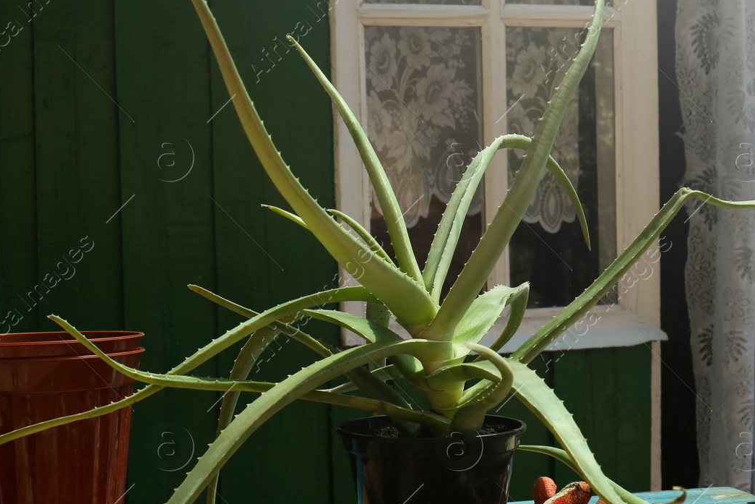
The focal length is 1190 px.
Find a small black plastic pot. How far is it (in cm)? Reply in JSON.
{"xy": [431, 494], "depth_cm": 103.2}
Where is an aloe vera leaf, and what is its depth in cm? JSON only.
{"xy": [219, 458], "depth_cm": 85.5}
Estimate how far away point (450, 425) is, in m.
1.04
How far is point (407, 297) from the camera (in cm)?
99.6
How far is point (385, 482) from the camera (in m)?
1.05
